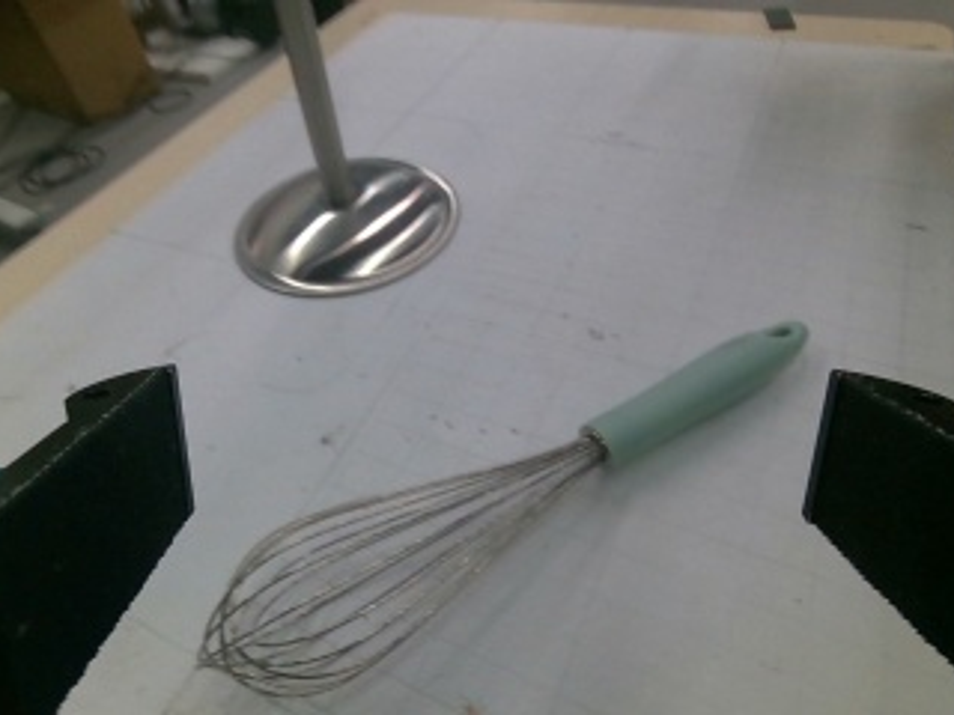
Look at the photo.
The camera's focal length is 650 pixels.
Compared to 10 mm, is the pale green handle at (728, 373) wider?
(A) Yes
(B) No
A
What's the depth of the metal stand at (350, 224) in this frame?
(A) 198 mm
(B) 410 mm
B
